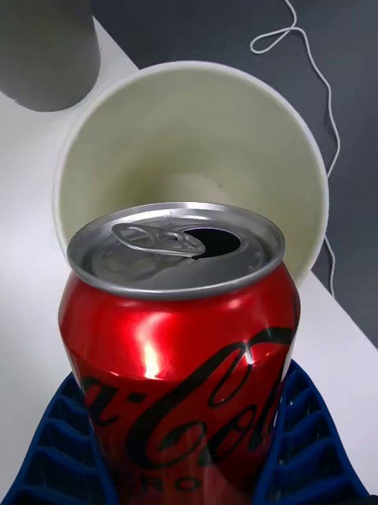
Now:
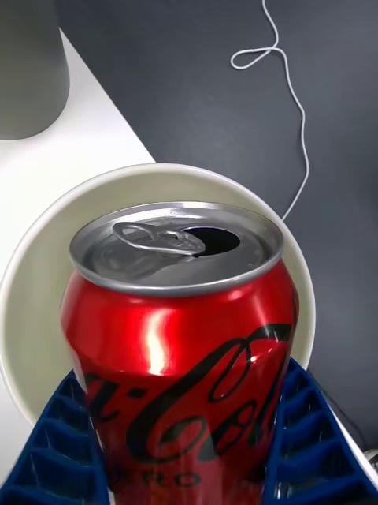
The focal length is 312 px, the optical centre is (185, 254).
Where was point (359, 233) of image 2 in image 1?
out of view
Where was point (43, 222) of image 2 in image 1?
[83, 119]
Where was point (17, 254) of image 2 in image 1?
[64, 147]
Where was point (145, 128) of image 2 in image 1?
hidden
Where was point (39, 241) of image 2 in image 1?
[81, 140]
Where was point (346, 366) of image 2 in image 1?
out of view
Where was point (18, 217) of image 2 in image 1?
hidden
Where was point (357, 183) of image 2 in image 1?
out of view
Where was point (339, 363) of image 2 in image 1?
out of view
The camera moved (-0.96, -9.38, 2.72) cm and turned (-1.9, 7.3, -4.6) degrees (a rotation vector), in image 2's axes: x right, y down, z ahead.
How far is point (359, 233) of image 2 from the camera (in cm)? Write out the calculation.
Match in image 1: out of view, so can't triangulate
Estimated depth ~ 61.7 cm
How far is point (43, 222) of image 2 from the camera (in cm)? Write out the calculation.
Match in image 1: (83, 119)
Lens distortion: small
Corrected for the turn = (83, 119) rotated by (1.9, -7.3, 4.6) degrees = (47, 89)
Shift in y = 89 - 222 = -133 px
Pixels from centre = 89 - 254 = -165 px
Depth = (focal length * move down - pixels from centre * move ahead) / shift = (312 * (-9.38) - (-165) * 2.72) / (-133) = (-2926.56 - (-448.8)) / (-133) = -2477.76 / (-133) = 18.6 cm
